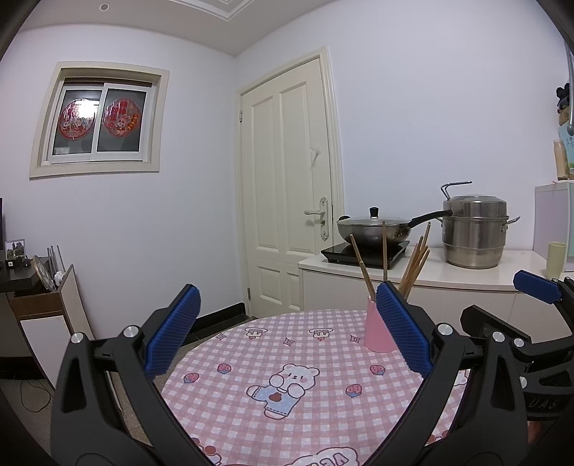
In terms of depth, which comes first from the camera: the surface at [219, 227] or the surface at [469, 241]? the surface at [469, 241]
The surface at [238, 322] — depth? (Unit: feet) approximately 5.7 feet
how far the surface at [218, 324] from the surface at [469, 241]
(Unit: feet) approximately 6.0 feet
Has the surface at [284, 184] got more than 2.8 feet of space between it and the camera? yes
